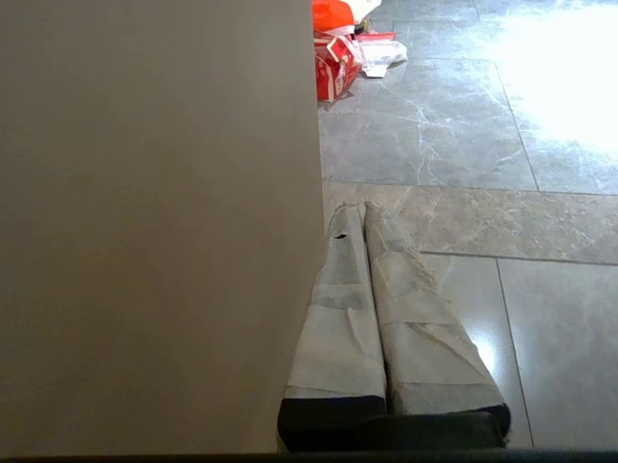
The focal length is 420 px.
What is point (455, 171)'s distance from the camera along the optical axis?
119.8 centimetres

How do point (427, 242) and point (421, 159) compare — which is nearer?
point (427, 242)

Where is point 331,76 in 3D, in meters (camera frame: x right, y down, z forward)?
(0.079, -0.531, 1.447)

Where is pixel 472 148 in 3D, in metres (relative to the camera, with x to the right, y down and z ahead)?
(0.499, -0.252, 1.267)

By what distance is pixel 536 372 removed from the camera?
0.77m

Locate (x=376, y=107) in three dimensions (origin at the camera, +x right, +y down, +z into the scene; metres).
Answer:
(0.236, -0.435, 1.468)

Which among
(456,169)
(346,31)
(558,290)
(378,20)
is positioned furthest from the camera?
(378,20)

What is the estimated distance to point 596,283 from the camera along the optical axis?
89.9cm

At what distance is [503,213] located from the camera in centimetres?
106.4

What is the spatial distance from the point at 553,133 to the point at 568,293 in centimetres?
64.5

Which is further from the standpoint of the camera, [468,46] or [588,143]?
[468,46]

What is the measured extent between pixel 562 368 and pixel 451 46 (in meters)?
1.46

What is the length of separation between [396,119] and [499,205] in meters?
0.49

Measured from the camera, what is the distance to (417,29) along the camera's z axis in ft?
6.31

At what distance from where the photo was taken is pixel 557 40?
5.804 feet

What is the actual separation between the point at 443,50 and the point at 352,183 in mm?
962

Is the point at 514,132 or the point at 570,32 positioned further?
the point at 570,32

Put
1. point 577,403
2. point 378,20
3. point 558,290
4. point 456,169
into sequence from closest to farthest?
point 577,403 → point 558,290 → point 456,169 → point 378,20

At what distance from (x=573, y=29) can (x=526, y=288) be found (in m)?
1.56

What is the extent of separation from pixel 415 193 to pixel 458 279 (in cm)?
30.3

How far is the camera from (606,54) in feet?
5.41

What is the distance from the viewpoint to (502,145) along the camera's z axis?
126.8 cm

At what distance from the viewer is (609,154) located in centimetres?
121.0
